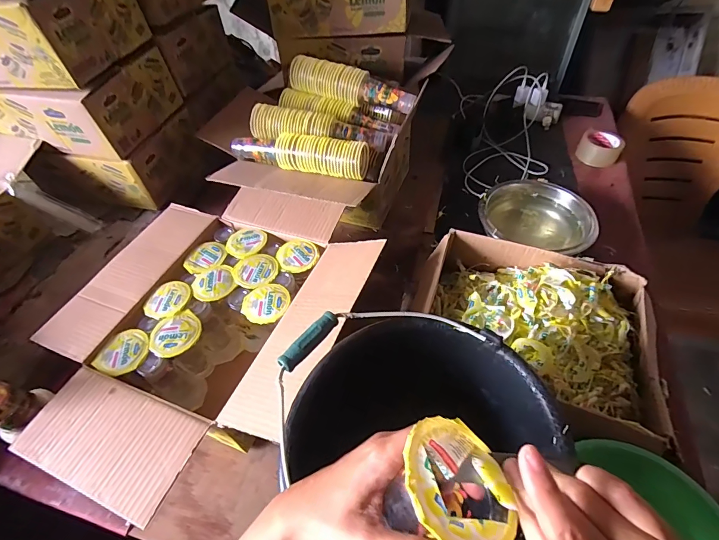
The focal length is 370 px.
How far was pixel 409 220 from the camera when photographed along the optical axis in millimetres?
881

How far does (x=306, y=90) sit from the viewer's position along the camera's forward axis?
2.791 feet

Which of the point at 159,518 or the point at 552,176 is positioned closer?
the point at 159,518

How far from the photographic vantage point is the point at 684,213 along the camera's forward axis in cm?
134.5

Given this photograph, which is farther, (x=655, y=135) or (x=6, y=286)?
(x=655, y=135)

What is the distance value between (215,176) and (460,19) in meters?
1.31

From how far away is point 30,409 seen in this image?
52.0 cm

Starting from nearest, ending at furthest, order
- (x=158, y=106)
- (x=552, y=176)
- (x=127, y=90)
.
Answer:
(x=127, y=90)
(x=158, y=106)
(x=552, y=176)

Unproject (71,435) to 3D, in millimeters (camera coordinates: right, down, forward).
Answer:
(-363, 209, 472)

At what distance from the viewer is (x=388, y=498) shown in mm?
234

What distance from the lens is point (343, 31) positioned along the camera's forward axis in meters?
0.94

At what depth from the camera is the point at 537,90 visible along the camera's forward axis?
107.6 centimetres

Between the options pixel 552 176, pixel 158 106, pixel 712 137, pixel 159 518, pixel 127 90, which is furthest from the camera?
pixel 712 137

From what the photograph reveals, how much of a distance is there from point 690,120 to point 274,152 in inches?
53.93

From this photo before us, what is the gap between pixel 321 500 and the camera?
0.793ft

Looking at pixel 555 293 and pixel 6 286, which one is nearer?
pixel 555 293

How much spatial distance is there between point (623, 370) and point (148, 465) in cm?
66.2

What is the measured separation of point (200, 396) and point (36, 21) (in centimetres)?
67.4

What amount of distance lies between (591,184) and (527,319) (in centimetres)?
56.5

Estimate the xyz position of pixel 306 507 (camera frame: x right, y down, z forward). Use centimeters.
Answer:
(-3.4, 15.4, 24.3)

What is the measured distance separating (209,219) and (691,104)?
59.77 inches

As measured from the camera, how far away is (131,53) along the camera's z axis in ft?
2.61

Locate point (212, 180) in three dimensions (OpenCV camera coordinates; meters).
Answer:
(-0.312, -0.190, 0.794)
